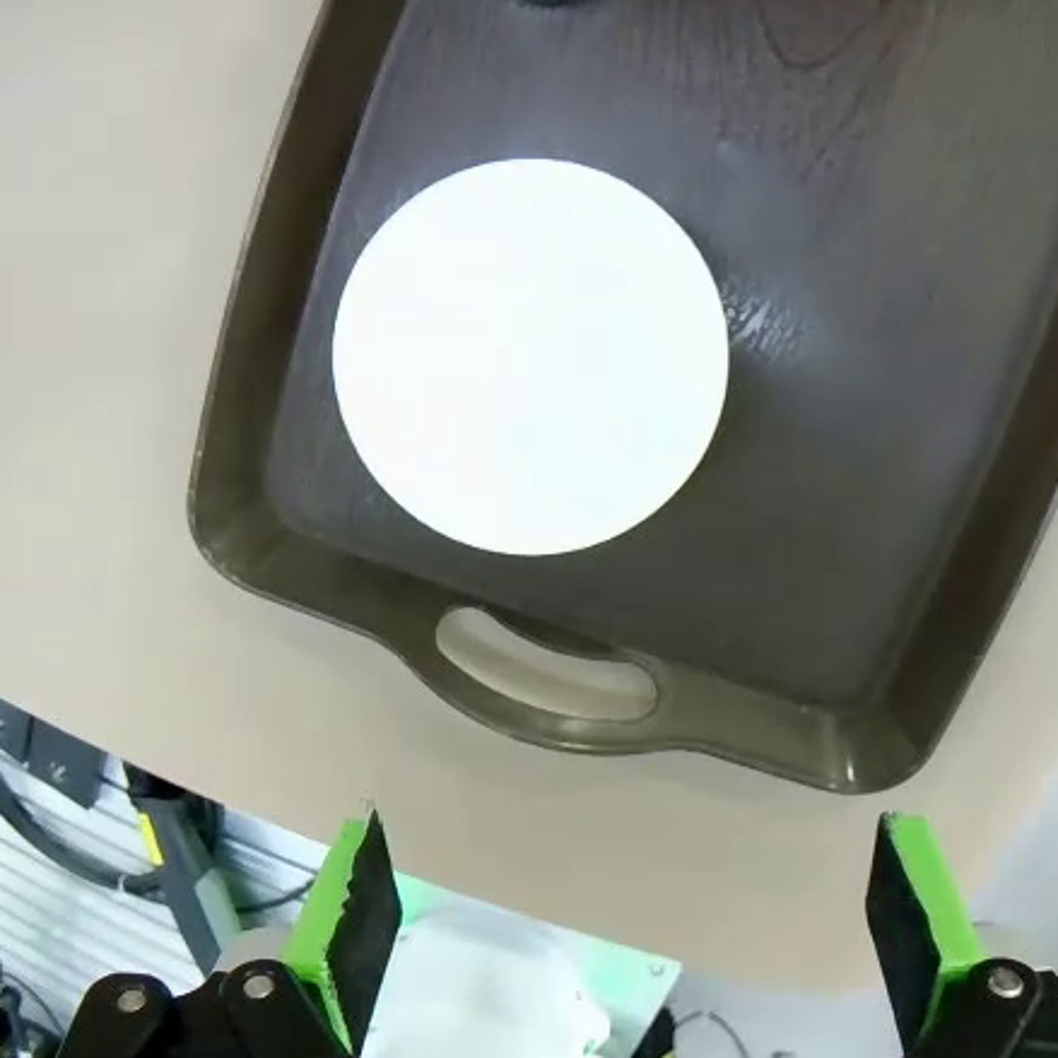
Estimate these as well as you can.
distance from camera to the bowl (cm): 23.4
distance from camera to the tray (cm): 27.7
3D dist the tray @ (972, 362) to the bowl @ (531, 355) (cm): 15.3
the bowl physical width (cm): 11.2
